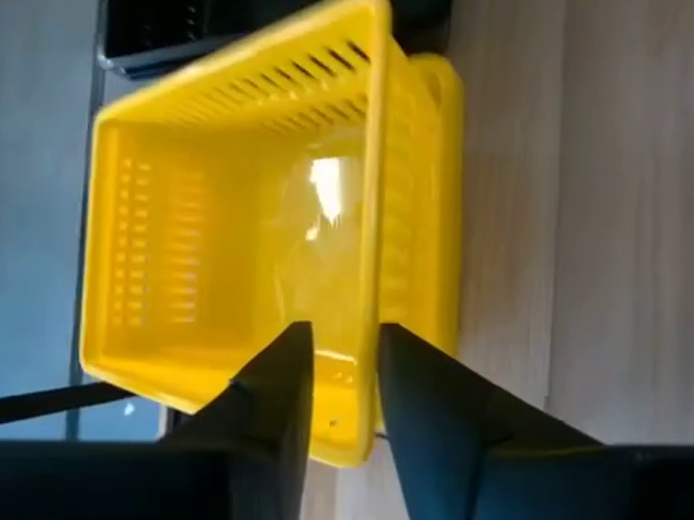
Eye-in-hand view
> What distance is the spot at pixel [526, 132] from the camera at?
245 millimeters
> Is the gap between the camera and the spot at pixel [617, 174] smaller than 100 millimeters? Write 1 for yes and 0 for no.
0
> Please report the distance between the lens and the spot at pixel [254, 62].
180 millimeters
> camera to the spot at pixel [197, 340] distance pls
271 millimeters
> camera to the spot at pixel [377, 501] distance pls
277 millimeters
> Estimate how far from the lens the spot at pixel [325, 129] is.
244 millimeters
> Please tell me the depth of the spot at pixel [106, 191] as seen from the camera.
241 millimeters
